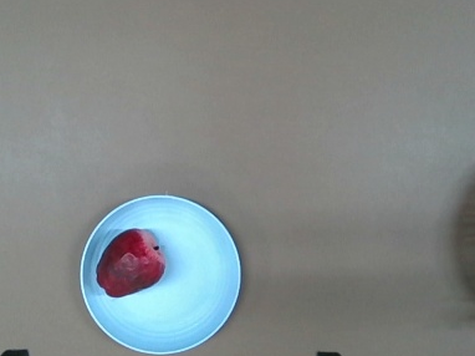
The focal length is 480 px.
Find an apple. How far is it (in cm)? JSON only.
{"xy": [131, 262], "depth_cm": 54.5}
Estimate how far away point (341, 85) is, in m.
0.626
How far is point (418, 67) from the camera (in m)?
0.629
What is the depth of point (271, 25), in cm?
62.1
